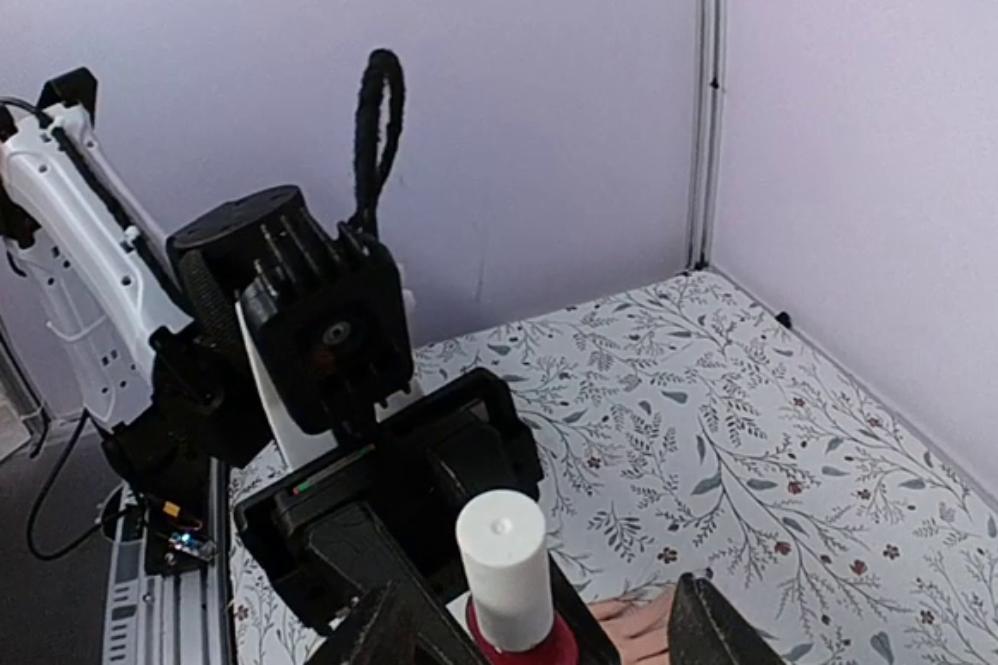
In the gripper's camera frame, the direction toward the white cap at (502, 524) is up.
